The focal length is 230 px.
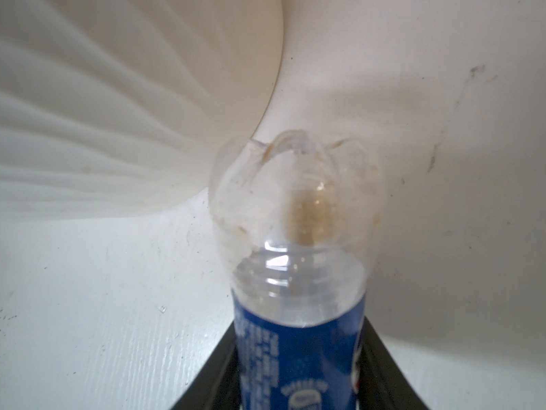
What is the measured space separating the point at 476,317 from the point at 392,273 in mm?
42

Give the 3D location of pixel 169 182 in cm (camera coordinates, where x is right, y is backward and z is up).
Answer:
(-5.1, -12.1, 1.1)

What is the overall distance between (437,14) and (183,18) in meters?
0.136

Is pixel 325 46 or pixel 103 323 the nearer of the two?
pixel 325 46

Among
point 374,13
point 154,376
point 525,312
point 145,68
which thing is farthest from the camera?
point 154,376

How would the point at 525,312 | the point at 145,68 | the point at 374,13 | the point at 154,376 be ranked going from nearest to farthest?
the point at 145,68 < the point at 525,312 < the point at 374,13 < the point at 154,376

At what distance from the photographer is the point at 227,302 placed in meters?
0.142

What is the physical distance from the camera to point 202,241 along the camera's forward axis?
5.91 inches

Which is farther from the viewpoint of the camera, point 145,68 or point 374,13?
point 374,13

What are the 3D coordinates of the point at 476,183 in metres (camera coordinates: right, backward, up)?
(0.103, -0.106, 0.010)

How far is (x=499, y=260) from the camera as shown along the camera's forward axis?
10.1cm

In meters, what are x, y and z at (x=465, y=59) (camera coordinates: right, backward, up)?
(0.103, -0.111, 0.073)

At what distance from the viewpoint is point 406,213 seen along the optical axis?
0.115m

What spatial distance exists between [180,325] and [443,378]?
148 millimetres

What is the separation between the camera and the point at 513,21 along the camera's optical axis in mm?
106

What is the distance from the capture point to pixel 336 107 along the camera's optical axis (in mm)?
129

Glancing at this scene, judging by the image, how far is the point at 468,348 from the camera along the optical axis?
10.3cm

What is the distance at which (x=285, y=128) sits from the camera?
13.5 cm

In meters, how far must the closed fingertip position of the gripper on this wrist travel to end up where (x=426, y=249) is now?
0.076

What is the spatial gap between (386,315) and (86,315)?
0.638 ft

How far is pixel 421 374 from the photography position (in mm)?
108

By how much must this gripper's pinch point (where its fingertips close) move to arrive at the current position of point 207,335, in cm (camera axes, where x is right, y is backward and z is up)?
(-4.9, -4.9, -2.4)

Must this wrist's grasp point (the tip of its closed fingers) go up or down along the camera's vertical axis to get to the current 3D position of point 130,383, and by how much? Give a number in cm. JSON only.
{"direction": "down", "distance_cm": 5.6}

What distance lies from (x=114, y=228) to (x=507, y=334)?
0.769 ft

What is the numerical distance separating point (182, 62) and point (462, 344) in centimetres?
16.4

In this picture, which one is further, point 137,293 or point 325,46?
point 137,293

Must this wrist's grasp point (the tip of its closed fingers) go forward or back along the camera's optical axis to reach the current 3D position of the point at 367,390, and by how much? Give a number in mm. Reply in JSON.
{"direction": "back", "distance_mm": 23}
